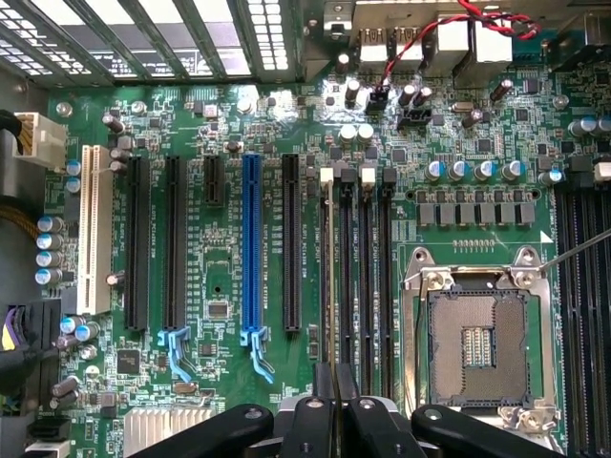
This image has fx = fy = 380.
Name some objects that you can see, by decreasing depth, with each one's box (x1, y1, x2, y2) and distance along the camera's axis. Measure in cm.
black RAM slot: [124, 157, 150, 331]; 20.0 cm
black RAM slot: [282, 154, 302, 333]; 19.9 cm
cylindrical capacitor: [102, 113, 125, 135]; 19.9 cm
black PCIe slot: [358, 189, 374, 395]; 19.9 cm
black PCIe slot: [162, 156, 188, 330]; 19.7 cm
cylindrical capacitor: [36, 234, 63, 250]; 19.5 cm
cylindrical capacitor: [36, 251, 63, 268]; 19.4 cm
cylindrical capacitor: [568, 116, 597, 137]; 19.4 cm
cylindrical capacitor: [424, 160, 443, 181]; 19.4 cm
cylindrical capacitor: [34, 268, 62, 285]; 19.4 cm
cylindrical capacitor: [448, 160, 467, 181]; 19.4 cm
cylindrical capacitor: [474, 160, 495, 181]; 19.3 cm
cylindrical capacitor: [52, 376, 80, 398]; 19.3 cm
cylindrical capacitor: [501, 160, 522, 180]; 19.3 cm
cylindrical capacitor: [60, 316, 87, 334]; 19.3 cm
cylindrical capacitor: [413, 87, 432, 107]; 19.2 cm
cylindrical capacitor: [74, 322, 99, 342]; 19.2 cm
cylindrical capacitor: [490, 79, 514, 102]; 19.2 cm
cylindrical capacitor: [461, 109, 483, 129]; 19.1 cm
white PCI slot: [76, 145, 113, 315]; 19.0 cm

